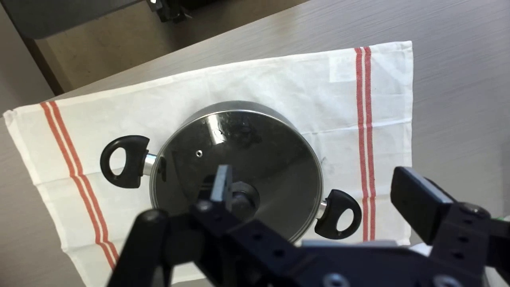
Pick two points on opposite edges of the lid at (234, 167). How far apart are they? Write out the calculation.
Actual span ≈ 23.2 cm
Opposite edges: (160, 151), (321, 187)
Apparent span = sqrt((321 - 160)^2 + (187 - 151)^2) = 165 px
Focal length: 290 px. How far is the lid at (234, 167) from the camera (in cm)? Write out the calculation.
Depth = focal length * actual span / apparent span = 290 * 23.2 / 165 = 40.8 cm
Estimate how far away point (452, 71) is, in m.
0.48
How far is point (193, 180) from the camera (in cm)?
40.7
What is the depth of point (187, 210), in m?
0.43
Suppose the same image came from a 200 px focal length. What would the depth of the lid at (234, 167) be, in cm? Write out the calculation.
Depth = focal length * actual span / apparent span = 200 * 23.2 / 165 = 28.1 cm
